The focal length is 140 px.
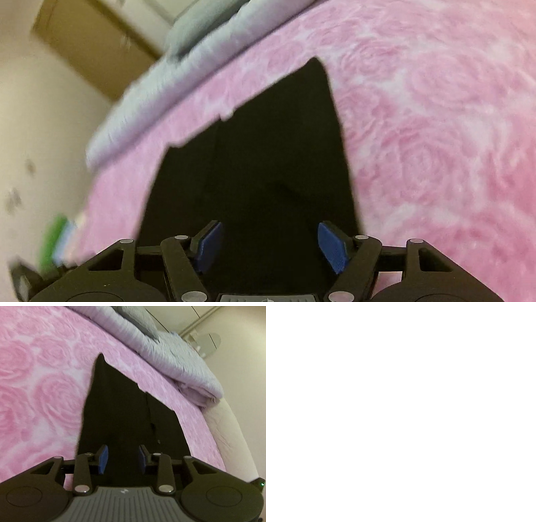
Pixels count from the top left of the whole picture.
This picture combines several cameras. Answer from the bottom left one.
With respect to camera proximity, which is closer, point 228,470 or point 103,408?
point 103,408

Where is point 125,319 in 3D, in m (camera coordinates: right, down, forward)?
(-0.033, -0.491, 0.621)

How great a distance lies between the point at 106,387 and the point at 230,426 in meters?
1.201

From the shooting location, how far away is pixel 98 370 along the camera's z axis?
0.364 metres

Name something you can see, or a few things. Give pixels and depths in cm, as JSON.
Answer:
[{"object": "fluffy grey blanket", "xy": [180, 367], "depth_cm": 87.0}, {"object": "pink rose-patterned bedspread", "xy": [21, 371], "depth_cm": 18.9}, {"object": "black garment", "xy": [119, 413], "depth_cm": 33.6}]

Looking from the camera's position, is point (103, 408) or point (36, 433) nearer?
point (36, 433)

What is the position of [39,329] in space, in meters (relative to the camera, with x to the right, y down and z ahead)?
(-0.254, -0.235, 0.278)

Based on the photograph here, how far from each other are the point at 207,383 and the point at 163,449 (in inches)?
33.23

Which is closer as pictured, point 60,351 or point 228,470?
point 60,351

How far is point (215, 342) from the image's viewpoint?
165.0 centimetres

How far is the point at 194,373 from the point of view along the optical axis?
3.005 ft

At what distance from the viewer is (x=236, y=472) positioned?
0.841 m

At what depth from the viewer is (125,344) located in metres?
0.694

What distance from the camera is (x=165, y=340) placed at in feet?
3.661

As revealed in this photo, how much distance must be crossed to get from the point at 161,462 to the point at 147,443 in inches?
10.31

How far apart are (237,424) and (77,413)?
1373 millimetres

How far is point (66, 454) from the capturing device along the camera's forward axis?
0.185 meters

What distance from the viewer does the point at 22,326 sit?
0.229 metres
